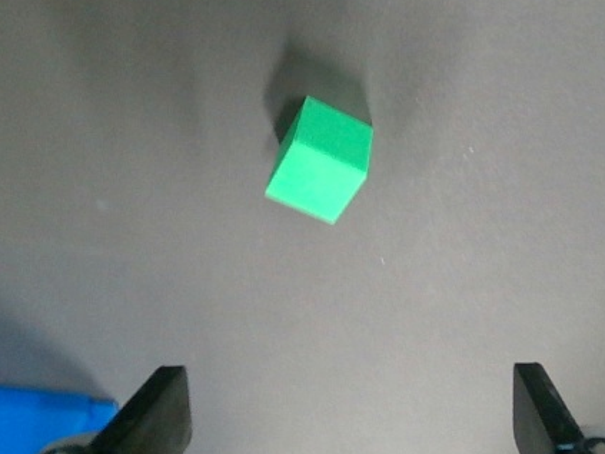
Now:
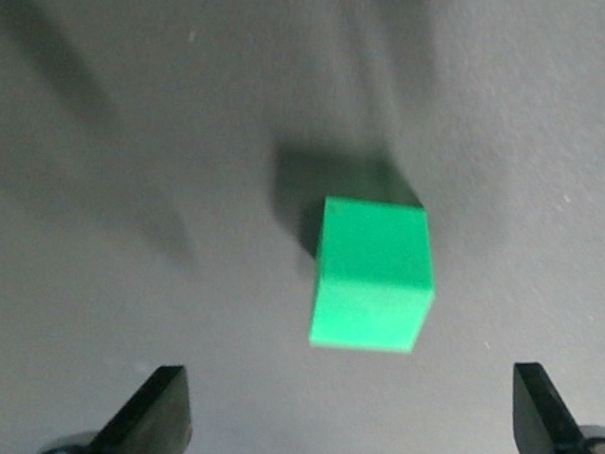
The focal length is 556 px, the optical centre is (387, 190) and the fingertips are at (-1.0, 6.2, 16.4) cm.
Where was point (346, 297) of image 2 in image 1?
[303, 161]
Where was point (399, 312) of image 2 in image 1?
[336, 185]
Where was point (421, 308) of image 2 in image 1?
[353, 188]
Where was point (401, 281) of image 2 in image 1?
[346, 160]
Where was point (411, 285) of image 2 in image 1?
[352, 165]
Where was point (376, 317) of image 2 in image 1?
[319, 184]
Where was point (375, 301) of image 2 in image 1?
[323, 169]
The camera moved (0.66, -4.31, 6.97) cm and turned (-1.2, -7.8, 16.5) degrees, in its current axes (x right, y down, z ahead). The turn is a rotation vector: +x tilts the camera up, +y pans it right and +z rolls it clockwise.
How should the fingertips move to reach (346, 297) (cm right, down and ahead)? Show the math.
In image 1: (303, 161)
Lens distortion: small
With the camera's turn undone = (303, 161) rotated by (1.2, 7.8, -16.5) degrees = (372, 164)
Shift in y = 164 - 297 = -133 px
Pixels from centre = 164 - 190 = -26 px
Depth = (focal length * move down - pixels from centre * move ahead) / shift = (556 * (-4.31) - (-26) * 6.97) / (-133) = (-2396.36 - (-181.22)) / (-133) = -2215.14 / (-133) = 16.7 cm
Right of the camera = (x - centre x) * depth / focal length = (346 - 387) * 16.7 / 556 = -1.2 cm
Down from the camera = (y - centre y) * depth / focal length = (297 - 190) * 16.7 / 556 = 3.2 cm
From the fingertips = (right, down, depth) - fingertips = (-1.2, 3.2, 16.7) - (-1.0, 6.2, 16.4) = (-0.2, -3.0, 0.3) cm
Between the fingers? no
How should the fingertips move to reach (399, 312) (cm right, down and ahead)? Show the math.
In image 1: (336, 185)
Lens distortion: small
With the camera's turn undone = (336, 185) rotated by (1.2, 7.8, -16.5) degrees = (410, 177)
Shift in y = 177 - 312 = -135 px
Pixels from centre = 177 - 190 = -13 px
Depth = (focal length * move down - pixels from centre * move ahead) / shift = (556 * (-4.31) - (-13) * 6.97) / (-135) = (-2396.36 - (-90.61)) / (-135) = -2305.75 / (-135) = 17.1 cm
Right of the camera = (x - centre x) * depth / focal length = (399 - 387) * 17.1 / 556 = 0.4 cm
Down from the camera = (y - centre y) * depth / focal length = (312 - 190) * 17.1 / 556 = 3.8 cm
From the fingertips = (right, down, depth) - fingertips = (0.4, 3.8, 17.1) - (-1.0, 6.2, 16.4) = (1.4, -2.4, 0.7) cm
Between the fingers? no
